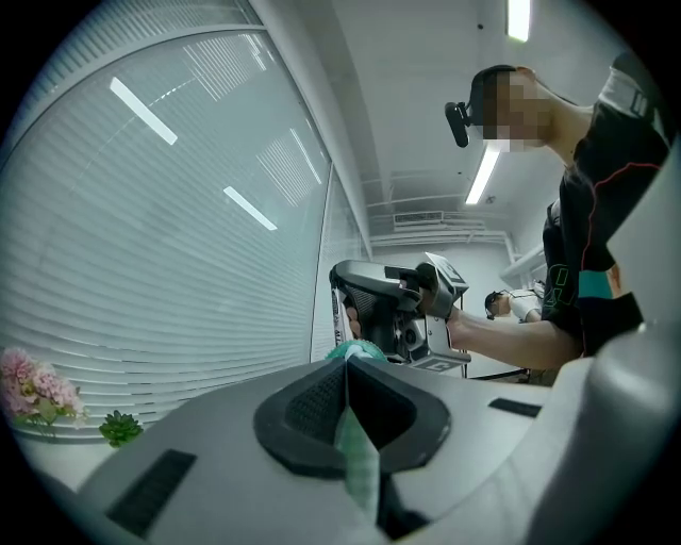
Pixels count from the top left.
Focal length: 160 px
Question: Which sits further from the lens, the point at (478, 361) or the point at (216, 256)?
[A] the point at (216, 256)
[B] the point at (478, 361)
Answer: B

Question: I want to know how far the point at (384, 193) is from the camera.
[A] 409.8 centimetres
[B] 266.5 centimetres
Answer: B

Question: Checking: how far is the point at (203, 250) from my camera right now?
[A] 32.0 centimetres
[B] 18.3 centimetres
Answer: A

